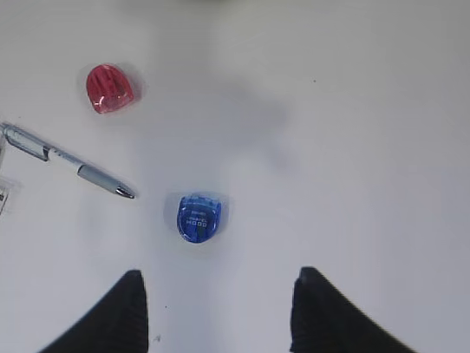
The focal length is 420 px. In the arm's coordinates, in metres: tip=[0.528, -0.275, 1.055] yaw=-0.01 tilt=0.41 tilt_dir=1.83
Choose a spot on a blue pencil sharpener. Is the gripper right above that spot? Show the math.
Blue pencil sharpener: pixel (199, 218)
Going straight down, the gripper lands at: (245, 211)
Error right in the image ~ -0.039 m
Error up in the image ~ -0.004 m
Image right, in the arm's axes = (cos(yaw), sin(yaw)) = (cos(-0.01), sin(-0.01)) = (1.000, -0.010)
Image up, in the arm's axes = (-sin(yaw), cos(yaw)) = (0.010, 1.000)
Move = error right * image right + error up * image up = -0.039 * (1.000, -0.010) + (-0.004) * (0.010, 1.000) = (-0.039, -0.004) m
New position = tip + move = (0.528, -0.275) + (-0.039, -0.004) = (0.489, -0.279) m
Length of the move = sqrt((-0.039)**2 + (-0.004)**2) = 0.039 m
Lined up (within 0.02 m)? 0.039 >= 0.02, so no
